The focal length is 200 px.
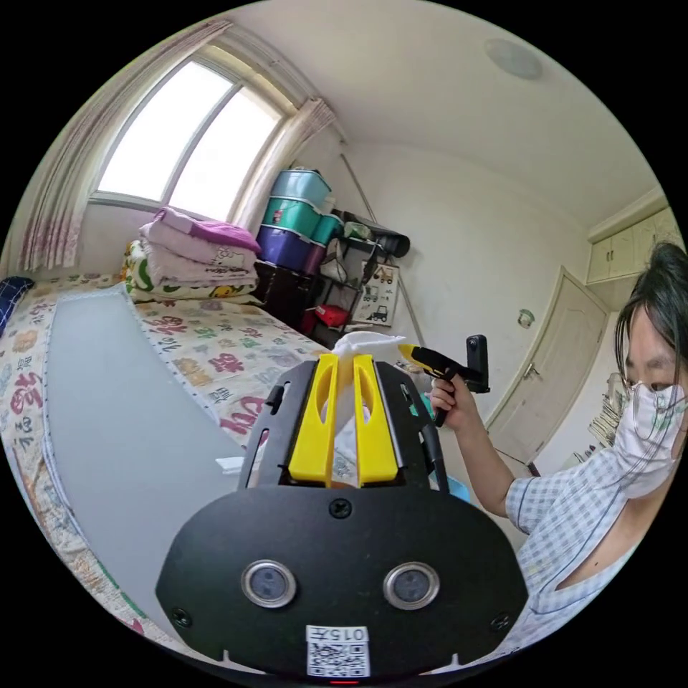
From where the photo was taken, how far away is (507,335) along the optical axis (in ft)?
5.93

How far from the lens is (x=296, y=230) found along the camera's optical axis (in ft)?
5.49

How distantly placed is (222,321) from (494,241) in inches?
104.60

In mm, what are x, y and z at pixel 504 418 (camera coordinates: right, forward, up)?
(1973, 1942, -838)

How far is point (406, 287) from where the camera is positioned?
214.4 centimetres

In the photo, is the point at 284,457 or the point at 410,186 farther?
the point at 410,186

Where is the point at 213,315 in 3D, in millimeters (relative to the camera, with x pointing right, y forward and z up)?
(-806, 1058, 211)

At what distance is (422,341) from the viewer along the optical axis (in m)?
2.16

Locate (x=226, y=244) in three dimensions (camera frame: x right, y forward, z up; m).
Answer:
(-0.782, 1.070, 0.695)

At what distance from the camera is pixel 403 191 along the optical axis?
1.93 metres

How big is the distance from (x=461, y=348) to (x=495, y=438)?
130.6 centimetres

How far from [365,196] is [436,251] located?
116.3 centimetres

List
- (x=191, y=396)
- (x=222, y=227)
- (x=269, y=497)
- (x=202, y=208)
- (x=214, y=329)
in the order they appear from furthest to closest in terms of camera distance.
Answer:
(x=202, y=208), (x=222, y=227), (x=214, y=329), (x=191, y=396), (x=269, y=497)

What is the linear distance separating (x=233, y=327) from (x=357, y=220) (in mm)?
1778

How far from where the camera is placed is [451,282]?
194.9cm

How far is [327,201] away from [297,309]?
4.312ft

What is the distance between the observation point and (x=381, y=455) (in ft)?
0.22

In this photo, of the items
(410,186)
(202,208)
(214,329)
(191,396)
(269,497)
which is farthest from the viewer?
(410,186)

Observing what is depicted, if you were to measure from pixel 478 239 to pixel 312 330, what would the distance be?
7.064ft

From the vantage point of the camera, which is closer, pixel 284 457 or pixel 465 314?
pixel 284 457

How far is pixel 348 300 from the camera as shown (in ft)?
7.85

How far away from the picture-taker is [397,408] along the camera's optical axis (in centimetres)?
8.4
